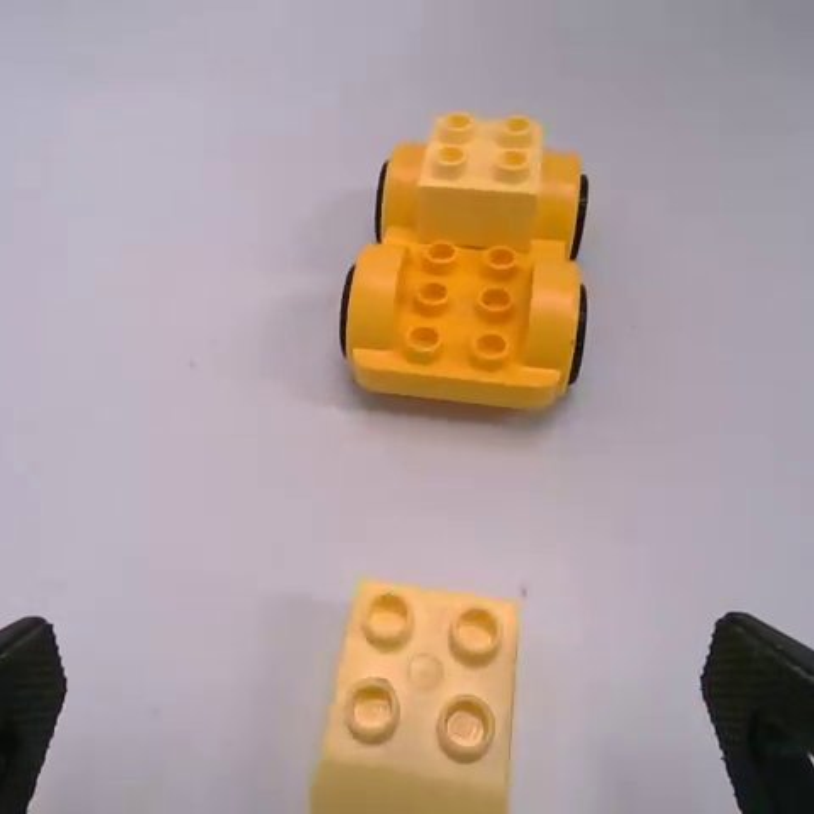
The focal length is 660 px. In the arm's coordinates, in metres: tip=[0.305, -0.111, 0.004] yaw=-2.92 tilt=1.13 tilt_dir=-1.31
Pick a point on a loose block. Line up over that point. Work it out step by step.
Loose block: pixel (418, 786)
Where the gripper would land: (398, 702)
Offset right in the picture ≈ 0.003 m
Offset up in the picture ≈ -0.013 m
Picture right, in the arm's axes = (cos(yaw), sin(yaw)) = (cos(-2.92), sin(-2.92)) = (-0.976, -0.220)
Picture up, in the arm's axes = (-sin(yaw), cos(yaw)) = (0.220, -0.976)
Move = offset right · picture right + offset up · picture up = 0.003 · (-0.976, -0.220) + (-0.013) · (0.220, -0.976) = (-0.006, 0.012) m
Goal = tip + move = (0.305, -0.111) + (-0.006, 0.012) = (0.299, -0.099) m
Distance to move = √((-0.006)² + 0.012²) = 0.013 m
Lined up before moving (within 0.02 m)? 0.013 < 0.02, so yes
